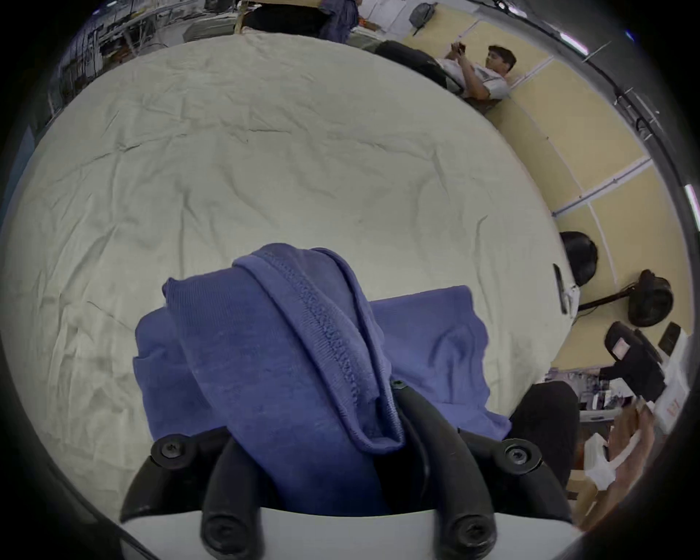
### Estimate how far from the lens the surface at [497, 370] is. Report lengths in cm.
21.4 centimetres.

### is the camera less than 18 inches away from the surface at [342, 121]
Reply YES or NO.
YES.

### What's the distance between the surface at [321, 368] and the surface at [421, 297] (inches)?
5.1 inches.

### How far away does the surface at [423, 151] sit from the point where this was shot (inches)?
11.1 inches.

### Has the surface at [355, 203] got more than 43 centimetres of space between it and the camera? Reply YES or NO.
NO.

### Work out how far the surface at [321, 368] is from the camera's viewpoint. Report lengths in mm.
68 millimetres.

